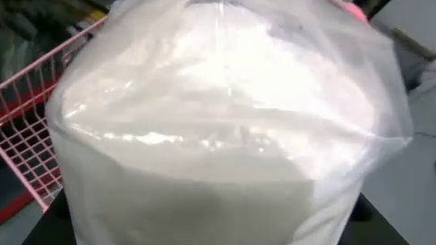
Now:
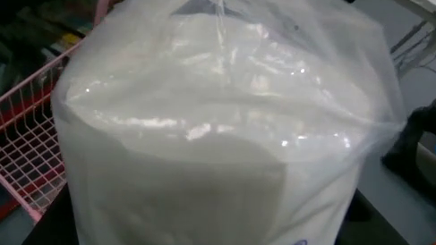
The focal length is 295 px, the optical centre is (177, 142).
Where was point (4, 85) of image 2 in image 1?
[25, 63]
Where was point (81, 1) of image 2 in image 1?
out of view
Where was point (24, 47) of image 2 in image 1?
[49, 24]
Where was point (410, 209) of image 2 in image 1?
out of view
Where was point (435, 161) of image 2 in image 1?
out of view
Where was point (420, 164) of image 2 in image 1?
out of view
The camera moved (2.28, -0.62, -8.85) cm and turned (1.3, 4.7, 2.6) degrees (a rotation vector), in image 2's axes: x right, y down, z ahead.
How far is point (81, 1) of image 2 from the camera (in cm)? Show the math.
In image 1: out of view, so can't triangulate
Depth ≈ 98.6 cm
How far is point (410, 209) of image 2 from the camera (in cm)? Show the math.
In image 1: out of view, so can't triangulate
Depth ≈ 151.3 cm
